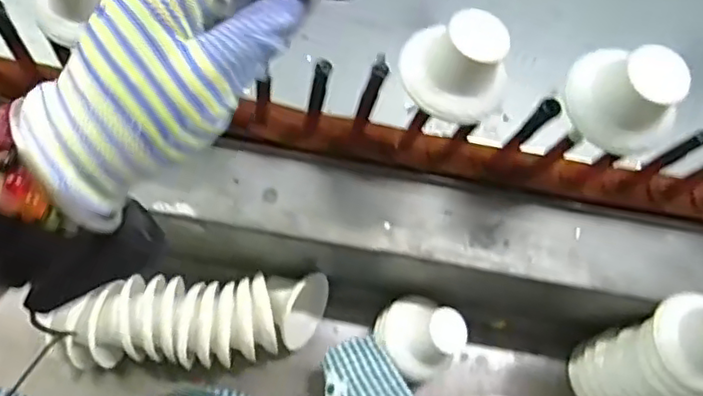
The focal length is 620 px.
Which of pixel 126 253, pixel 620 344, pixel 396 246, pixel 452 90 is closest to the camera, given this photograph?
pixel 126 253

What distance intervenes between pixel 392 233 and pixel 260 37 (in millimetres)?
467

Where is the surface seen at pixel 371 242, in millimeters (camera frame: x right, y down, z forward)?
(20, 47, 683)

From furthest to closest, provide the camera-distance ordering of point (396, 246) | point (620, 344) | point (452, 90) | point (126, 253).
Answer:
point (620, 344) → point (396, 246) → point (452, 90) → point (126, 253)

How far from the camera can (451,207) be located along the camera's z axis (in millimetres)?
720

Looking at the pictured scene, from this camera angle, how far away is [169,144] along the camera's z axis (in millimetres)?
232

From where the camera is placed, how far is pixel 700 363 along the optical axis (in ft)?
2.10

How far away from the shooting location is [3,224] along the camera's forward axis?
238mm

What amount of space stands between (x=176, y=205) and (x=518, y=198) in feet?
1.29

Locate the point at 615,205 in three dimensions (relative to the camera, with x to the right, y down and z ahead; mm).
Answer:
(299, 7, 737)

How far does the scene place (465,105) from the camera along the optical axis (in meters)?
0.53

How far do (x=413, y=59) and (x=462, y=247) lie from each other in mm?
244

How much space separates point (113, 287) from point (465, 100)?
467 mm

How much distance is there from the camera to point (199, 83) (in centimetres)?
23.0

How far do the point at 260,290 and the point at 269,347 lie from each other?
71 millimetres

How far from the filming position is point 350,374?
0.73 meters

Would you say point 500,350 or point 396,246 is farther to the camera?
point 500,350

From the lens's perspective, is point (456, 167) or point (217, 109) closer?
point (217, 109)

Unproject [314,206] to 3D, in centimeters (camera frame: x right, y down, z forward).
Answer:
(-4.3, 0.9, 69.1)

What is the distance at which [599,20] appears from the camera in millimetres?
894

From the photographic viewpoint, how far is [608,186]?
725 mm

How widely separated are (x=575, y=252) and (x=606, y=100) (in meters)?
0.23

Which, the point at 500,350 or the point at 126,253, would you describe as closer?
the point at 126,253
